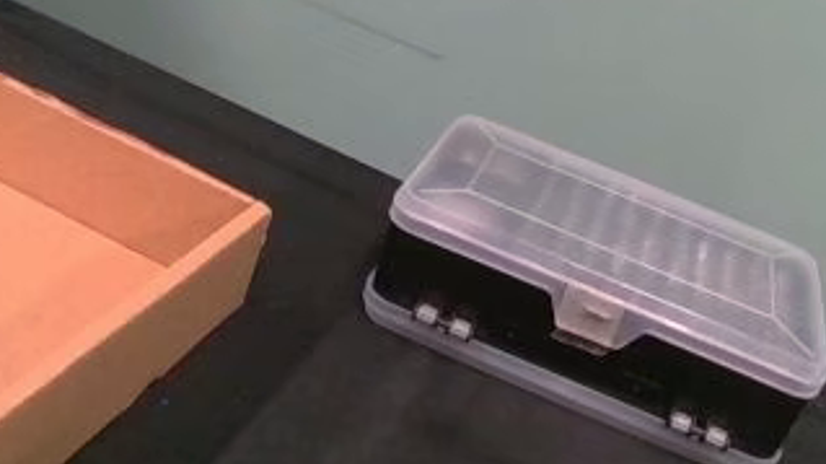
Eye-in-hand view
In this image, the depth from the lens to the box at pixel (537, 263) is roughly 34.0 cm.
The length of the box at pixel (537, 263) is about 15.1 cm.
